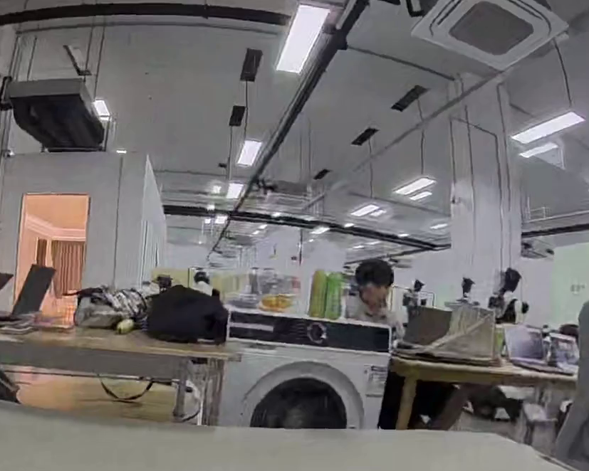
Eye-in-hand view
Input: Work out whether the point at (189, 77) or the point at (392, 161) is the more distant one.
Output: I'd go with the point at (392, 161).
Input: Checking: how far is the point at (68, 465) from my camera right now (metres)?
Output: I'd say 0.50 m.
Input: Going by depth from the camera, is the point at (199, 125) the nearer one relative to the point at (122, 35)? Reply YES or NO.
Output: NO.
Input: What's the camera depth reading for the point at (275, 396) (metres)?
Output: 1.28 m or so.
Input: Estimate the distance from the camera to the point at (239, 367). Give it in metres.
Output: It's about 1.23 m away.
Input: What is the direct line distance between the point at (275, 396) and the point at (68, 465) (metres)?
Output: They're about 0.85 m apart.
